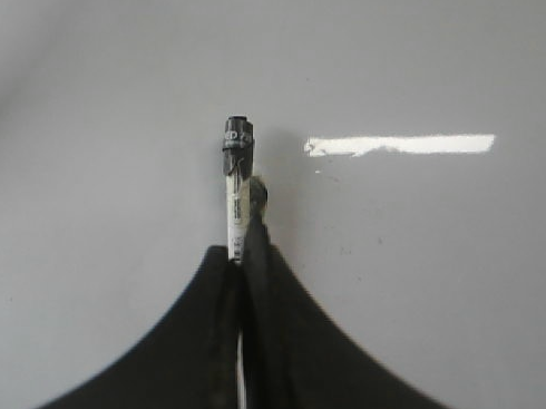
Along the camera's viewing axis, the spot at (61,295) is 15.8 in out.
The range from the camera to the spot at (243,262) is 4.7 in.
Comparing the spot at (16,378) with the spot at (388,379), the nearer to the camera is the spot at (388,379).
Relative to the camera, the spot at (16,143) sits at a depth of 15.7 in.
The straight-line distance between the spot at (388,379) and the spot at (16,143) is 15.4 in.
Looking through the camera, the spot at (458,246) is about 15.4 in away.
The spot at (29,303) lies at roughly 15.9 in from the camera.
